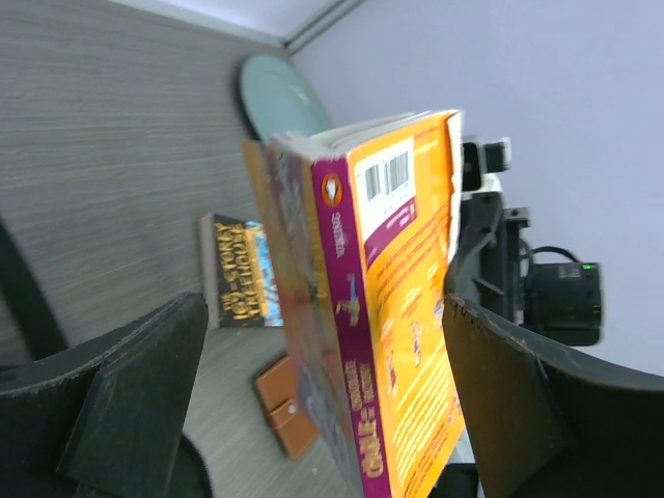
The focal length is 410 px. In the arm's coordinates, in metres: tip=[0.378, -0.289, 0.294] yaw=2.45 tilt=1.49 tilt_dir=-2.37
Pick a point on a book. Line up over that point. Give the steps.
Book: at (389, 311)
Going straight down, the gripper lands at: (323, 301)
Error right in the picture ~ 0.029 m
Error up in the picture ~ 0.002 m
Picture right, in the arm's axes = (cos(yaw), sin(yaw)) = (cos(2.45), sin(2.45)) = (-0.770, 0.638)
Picture up, in the arm's axes = (-sin(yaw), cos(yaw)) = (-0.638, -0.770)
Move = error right * picture right + error up * picture up = 0.029 * (-0.770, 0.638) + 0.002 * (-0.638, -0.770) = (-0.024, 0.017) m
Goal = tip + move = (0.378, -0.289) + (-0.024, 0.017) = (0.354, -0.272) m
Length of the move = sqrt((-0.024)**2 + 0.017**2) = 0.029 m
Lined up before the move (within 0.02 m)? 0.029 >= 0.02, so no
